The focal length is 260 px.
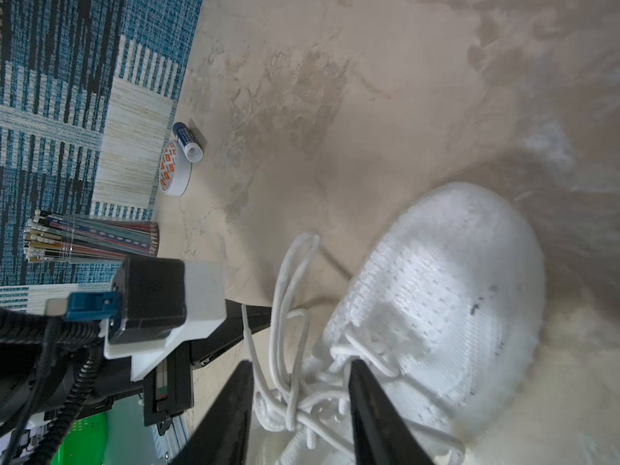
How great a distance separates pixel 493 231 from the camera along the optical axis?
11.7 centimetres

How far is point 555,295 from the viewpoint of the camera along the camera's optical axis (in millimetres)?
125

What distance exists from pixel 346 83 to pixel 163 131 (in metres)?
0.525

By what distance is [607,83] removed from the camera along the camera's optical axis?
4.63 inches

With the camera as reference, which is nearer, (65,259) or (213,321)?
(213,321)

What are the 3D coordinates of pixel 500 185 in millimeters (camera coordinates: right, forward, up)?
(100, 142, 23)

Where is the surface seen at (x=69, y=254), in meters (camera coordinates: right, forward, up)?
(-0.418, 0.440, -0.036)

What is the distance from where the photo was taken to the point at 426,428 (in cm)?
13.0

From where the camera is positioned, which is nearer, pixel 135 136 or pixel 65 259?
pixel 65 259

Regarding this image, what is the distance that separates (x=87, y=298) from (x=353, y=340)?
126mm

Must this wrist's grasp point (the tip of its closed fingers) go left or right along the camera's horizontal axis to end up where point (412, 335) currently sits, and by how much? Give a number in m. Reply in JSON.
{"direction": "right", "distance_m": 0.057}

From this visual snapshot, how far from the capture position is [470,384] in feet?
0.399

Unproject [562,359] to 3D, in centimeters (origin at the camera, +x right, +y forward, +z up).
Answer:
(11.3, 12.2, -5.3)

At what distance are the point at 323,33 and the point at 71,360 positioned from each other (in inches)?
12.08

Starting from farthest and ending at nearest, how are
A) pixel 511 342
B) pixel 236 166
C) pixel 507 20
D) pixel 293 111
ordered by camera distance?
pixel 236 166 > pixel 293 111 > pixel 507 20 > pixel 511 342

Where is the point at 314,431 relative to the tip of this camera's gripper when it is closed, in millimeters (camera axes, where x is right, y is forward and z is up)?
(6, 40, -46)

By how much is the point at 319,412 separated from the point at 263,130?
259 mm

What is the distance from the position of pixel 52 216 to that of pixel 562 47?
63.4 centimetres

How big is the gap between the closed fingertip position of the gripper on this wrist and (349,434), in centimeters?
7.2

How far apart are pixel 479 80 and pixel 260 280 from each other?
0.236 meters

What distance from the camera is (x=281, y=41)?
0.931 ft

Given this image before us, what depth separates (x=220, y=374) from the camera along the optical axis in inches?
12.77

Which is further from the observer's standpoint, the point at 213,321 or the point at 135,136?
the point at 135,136

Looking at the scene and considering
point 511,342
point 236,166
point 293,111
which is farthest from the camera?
point 236,166

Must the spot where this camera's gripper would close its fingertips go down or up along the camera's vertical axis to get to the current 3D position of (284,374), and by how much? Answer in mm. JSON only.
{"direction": "down", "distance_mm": 24}

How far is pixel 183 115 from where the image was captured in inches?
19.12

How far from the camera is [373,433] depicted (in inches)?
2.69
